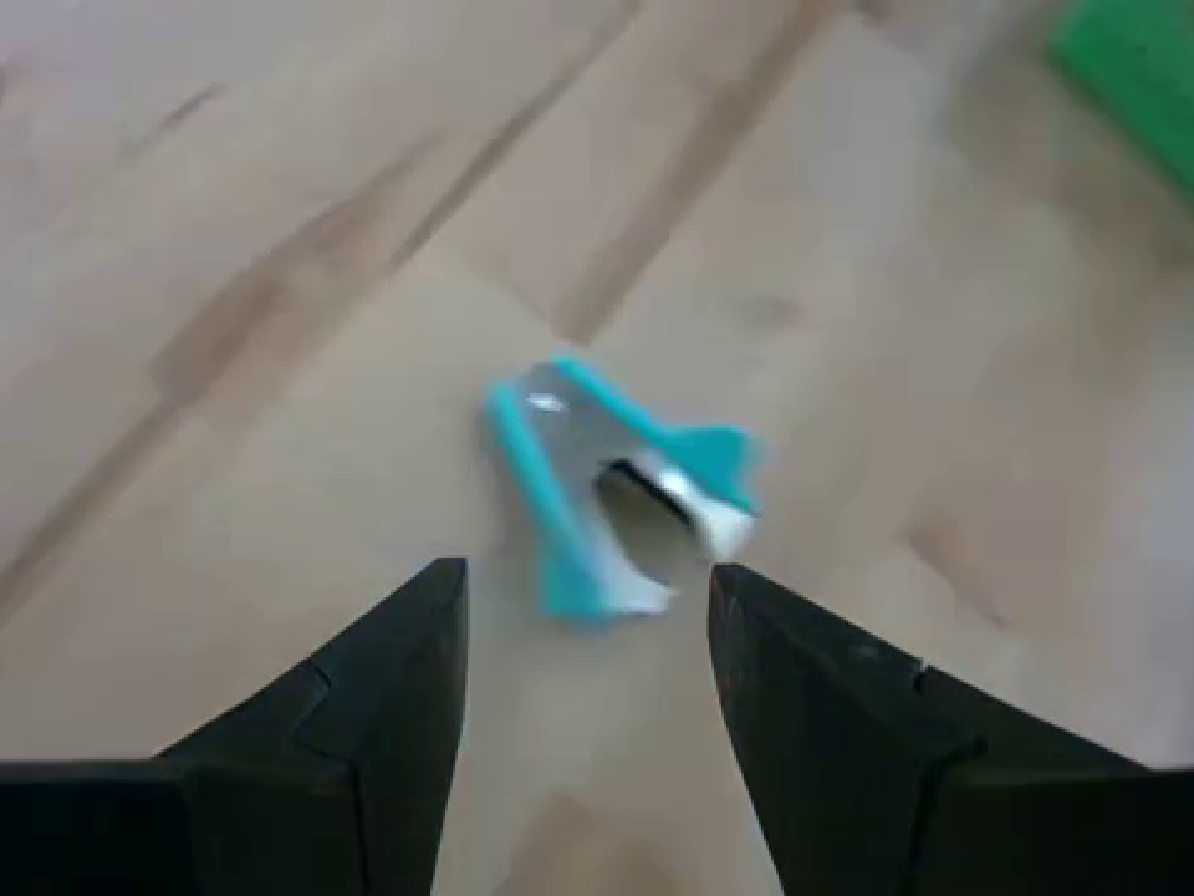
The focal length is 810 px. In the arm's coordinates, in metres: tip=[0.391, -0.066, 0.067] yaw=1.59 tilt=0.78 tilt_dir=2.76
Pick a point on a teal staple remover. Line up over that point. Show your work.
Teal staple remover: pixel (570, 444)
Spot straight below the gripper: (433, 660)
Gap right in the picture ≈ 0.026 m
Gap up in the picture ≈ 0.049 m
Picture right, in the arm's axes = (cos(yaw), sin(yaw)) = (cos(1.59), sin(1.59)) = (-0.019, 1.000)
Picture up, in the arm's axes = (-sin(yaw), cos(yaw)) = (-1.000, -0.019)
Move = gap right * picture right + gap up * picture up = 0.026 * (-0.019, 1.000) + 0.049 * (-1.000, -0.019) = (-0.049, 0.025) m
Target = tip + move = (0.391, -0.066) + (-0.049, 0.025) = (0.342, -0.041) m
Length of the move = sqrt((-0.049)^2 + 0.025^2) = 0.055 m
Lined up before the move (within 0.02 m)? 0.055 >= 0.02, so no
